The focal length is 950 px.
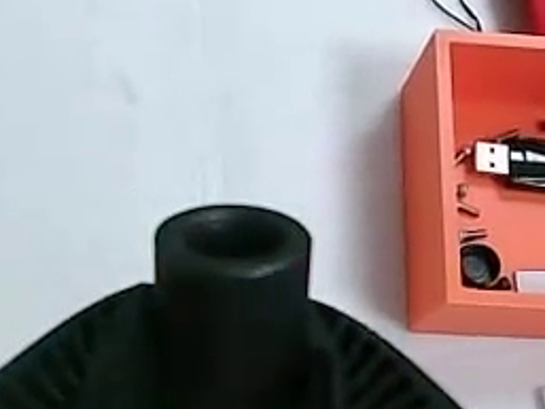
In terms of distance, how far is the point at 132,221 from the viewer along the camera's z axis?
36.3 cm

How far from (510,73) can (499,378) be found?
11.6 centimetres

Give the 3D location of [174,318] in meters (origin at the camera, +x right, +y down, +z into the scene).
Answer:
(-0.013, 0.015, 0.126)

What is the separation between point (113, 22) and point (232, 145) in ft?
0.237

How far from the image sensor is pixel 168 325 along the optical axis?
0.127m

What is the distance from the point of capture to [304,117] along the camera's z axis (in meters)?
0.385

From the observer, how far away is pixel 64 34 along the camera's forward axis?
15.16 inches

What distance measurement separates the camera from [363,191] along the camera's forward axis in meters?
0.377

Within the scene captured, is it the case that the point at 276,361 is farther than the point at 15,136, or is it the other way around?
the point at 15,136

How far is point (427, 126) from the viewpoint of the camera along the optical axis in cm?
35.1

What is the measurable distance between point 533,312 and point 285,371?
214 millimetres

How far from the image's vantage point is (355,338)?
0.130m

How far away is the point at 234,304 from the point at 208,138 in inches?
10.23

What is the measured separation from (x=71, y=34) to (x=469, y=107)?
0.165 metres

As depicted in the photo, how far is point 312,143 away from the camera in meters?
0.381

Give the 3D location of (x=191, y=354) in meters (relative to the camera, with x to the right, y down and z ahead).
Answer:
(-0.011, 0.020, 0.126)

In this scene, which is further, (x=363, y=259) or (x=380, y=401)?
(x=363, y=259)

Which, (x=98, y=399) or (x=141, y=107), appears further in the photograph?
(x=141, y=107)

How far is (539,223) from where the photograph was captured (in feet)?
1.240

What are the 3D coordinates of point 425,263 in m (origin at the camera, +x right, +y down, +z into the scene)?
(0.055, 0.021, 0.345)

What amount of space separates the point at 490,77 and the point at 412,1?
0.191 ft
